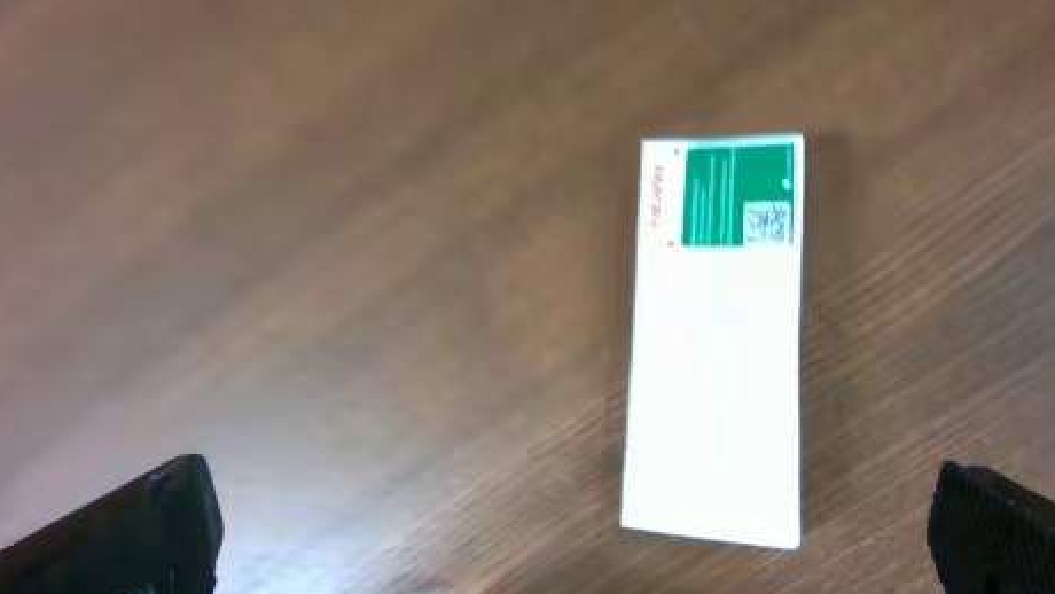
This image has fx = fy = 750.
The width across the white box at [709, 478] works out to 4.9 centimetres.
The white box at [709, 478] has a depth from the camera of 21.4 centimetres.
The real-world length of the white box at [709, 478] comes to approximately 11.9 centimetres.
